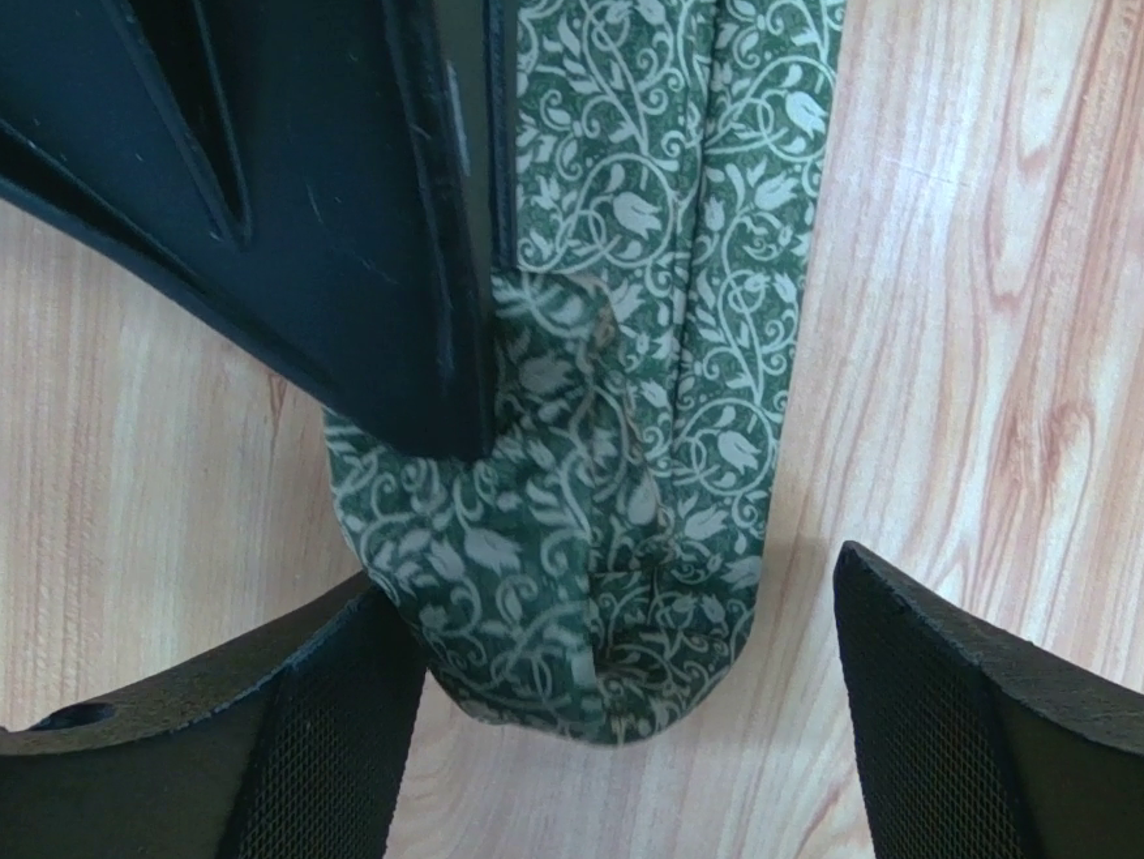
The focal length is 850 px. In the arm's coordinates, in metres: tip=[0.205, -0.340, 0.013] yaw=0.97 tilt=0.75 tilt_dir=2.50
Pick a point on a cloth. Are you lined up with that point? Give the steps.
Cloth: pixel (558, 556)
Going straight down, the gripper lands at: (633, 564)
Offset right in the picture ≈ -0.011 m
Offset up in the picture ≈ 0.012 m
Picture right, in the arm's axes = (cos(yaw), sin(yaw)) = (cos(0.97), sin(0.97)) = (0.565, 0.825)
Picture up, in the arm's axes = (-sin(yaw), cos(yaw)) = (-0.825, 0.565)
Move = offset right * picture right + offset up * picture up = -0.011 * (0.565, 0.825) + 0.012 * (-0.825, 0.565) = (-0.016, -0.002) m
New position = tip + move = (0.205, -0.340) + (-0.016, -0.002) = (0.189, -0.342) m
Distance to move = sqrt((-0.016)^2 + (-0.002)^2) = 0.016 m
Lined up (within 0.02 m)? 0.016 < 0.02, so yes
